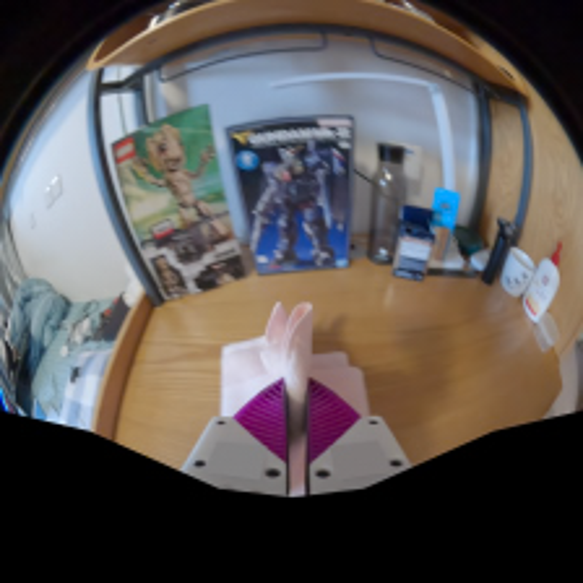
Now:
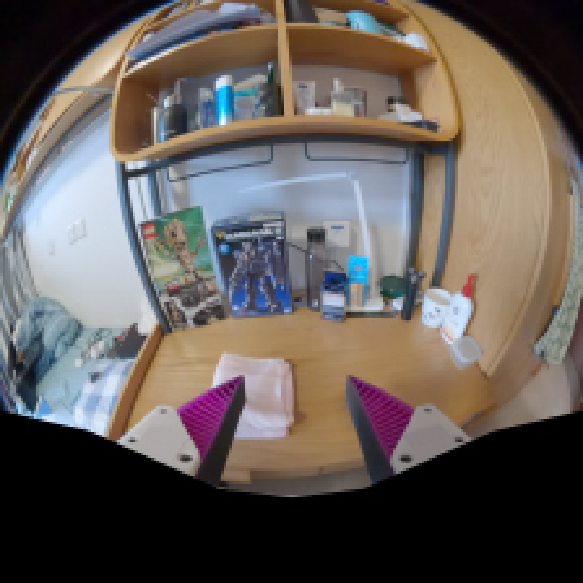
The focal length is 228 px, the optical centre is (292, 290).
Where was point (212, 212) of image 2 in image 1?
[223, 125]
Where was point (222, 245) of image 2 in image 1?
[245, 155]
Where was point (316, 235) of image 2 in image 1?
[391, 152]
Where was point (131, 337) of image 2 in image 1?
[118, 311]
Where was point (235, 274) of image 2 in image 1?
[265, 203]
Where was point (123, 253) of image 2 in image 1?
[103, 202]
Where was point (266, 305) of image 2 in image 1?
[312, 255]
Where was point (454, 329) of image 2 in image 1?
[539, 302]
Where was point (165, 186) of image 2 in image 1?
[157, 103]
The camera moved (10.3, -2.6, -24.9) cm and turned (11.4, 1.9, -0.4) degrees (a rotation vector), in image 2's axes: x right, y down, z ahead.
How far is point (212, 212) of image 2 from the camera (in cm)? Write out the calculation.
In image 1: (223, 125)
Lens distortion: too large to triangulate
Estimated depth ≈ 71.5 cm
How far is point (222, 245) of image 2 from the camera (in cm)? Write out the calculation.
In image 1: (245, 155)
Lens distortion: too large to triangulate
Estimated depth ≈ 58.5 cm
